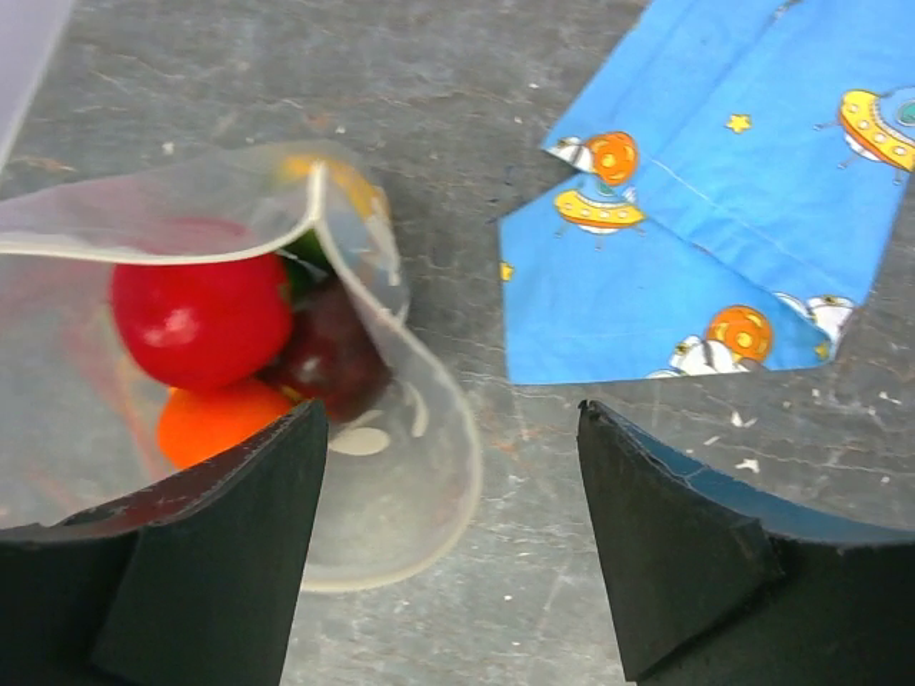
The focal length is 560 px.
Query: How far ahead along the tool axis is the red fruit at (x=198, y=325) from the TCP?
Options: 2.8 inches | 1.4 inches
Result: 2.8 inches
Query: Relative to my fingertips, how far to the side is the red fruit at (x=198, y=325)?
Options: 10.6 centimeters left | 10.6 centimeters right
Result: 10.6 centimeters left
